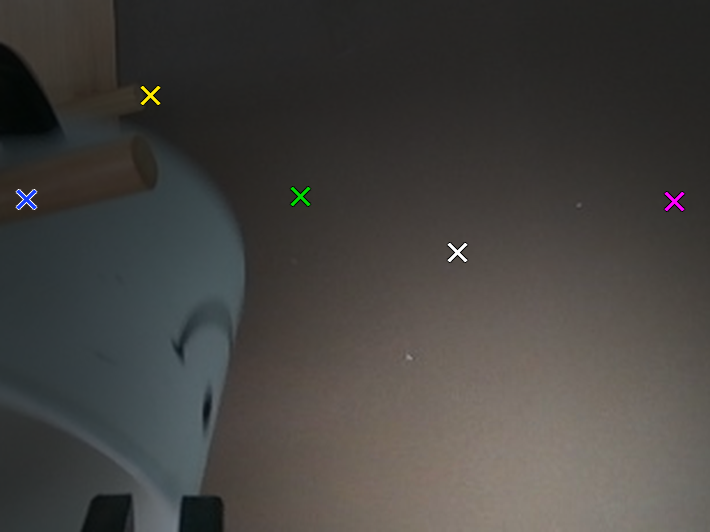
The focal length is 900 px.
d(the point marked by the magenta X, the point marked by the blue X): 47.3 cm
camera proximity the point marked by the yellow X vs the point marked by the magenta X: The point marked by the yellow X
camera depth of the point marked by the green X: 49.5 cm
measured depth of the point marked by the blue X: 14.9 cm
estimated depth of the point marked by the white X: 52.8 cm
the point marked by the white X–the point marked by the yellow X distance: 19.6 cm
